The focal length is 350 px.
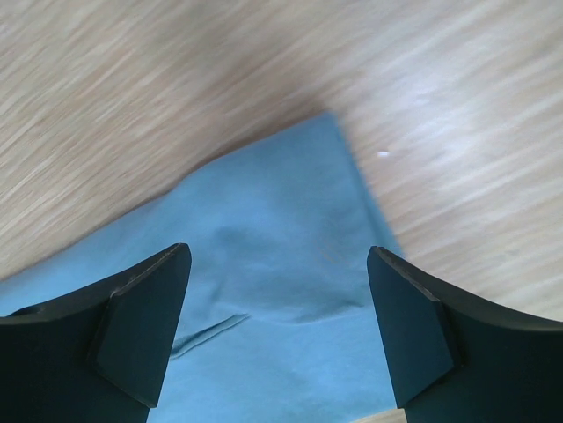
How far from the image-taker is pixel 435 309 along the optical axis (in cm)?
8.3

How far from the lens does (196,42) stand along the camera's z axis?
19.0cm

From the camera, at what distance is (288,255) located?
0.238 metres

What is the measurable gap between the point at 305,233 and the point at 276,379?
0.140 metres

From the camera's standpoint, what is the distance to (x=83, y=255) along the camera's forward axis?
9.95 inches

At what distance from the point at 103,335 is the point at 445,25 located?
20.1 centimetres

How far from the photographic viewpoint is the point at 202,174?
219 mm

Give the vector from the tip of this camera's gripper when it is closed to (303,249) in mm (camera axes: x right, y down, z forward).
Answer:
(17, 8, 86)

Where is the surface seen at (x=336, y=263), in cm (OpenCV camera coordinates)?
(3.7, 3.6, 23.7)

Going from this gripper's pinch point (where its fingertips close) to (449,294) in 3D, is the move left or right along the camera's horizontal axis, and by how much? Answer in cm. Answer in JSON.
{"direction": "right", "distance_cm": 4.7}

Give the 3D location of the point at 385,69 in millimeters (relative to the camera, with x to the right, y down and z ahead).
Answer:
(56, -77, 187)

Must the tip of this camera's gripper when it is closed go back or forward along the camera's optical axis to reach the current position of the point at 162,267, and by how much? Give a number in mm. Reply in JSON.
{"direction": "back", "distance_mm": 33}

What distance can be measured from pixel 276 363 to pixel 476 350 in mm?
239

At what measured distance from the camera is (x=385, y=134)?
0.200 meters

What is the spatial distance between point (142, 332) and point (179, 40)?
15.8 cm

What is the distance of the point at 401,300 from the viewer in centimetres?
10.8

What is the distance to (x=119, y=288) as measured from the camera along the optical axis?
92 mm

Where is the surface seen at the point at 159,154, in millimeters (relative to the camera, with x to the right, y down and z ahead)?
(-78, -36, 217)

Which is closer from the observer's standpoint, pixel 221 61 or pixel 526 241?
pixel 221 61

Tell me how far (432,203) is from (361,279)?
71mm

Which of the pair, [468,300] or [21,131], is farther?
[21,131]

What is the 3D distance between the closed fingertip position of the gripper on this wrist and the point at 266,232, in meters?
0.083

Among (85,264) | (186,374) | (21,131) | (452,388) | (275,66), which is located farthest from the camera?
(186,374)

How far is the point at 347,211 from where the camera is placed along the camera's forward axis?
0.723 ft

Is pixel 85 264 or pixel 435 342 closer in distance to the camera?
pixel 435 342

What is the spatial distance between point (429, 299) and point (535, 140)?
0.538ft

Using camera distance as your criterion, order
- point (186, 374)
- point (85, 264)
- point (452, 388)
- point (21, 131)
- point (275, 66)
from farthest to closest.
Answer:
point (186, 374) → point (85, 264) → point (21, 131) → point (275, 66) → point (452, 388)
